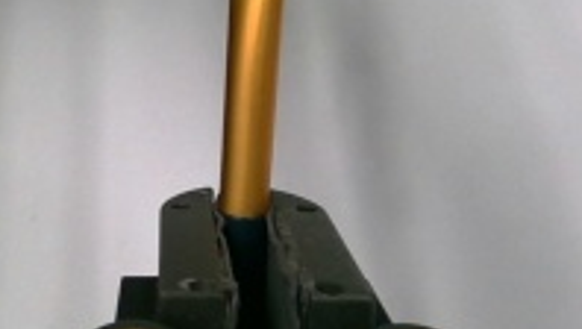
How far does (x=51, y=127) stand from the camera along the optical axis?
0.710 feet

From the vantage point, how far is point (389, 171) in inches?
8.56

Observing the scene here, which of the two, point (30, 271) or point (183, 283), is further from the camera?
point (30, 271)

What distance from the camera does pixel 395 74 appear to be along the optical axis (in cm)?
23.8

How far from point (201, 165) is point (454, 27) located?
4.27 inches

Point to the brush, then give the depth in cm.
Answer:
(254, 63), 8.5 cm

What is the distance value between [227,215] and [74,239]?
0.12m

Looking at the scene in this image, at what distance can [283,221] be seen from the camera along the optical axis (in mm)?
90

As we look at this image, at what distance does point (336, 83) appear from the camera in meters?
0.23

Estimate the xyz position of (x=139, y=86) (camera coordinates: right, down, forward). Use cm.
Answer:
(-5.5, -2.8, 22.8)

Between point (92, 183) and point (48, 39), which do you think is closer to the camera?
point (92, 183)

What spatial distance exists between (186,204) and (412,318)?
116 millimetres

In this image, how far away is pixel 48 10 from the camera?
0.799 ft

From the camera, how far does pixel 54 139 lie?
0.21 meters

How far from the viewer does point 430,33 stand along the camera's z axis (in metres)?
0.25

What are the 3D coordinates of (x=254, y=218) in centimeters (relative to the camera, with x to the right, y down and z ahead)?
(-0.5, 0.8, 9.0)

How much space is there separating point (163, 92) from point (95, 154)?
3.4cm

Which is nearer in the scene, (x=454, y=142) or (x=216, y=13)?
(x=454, y=142)
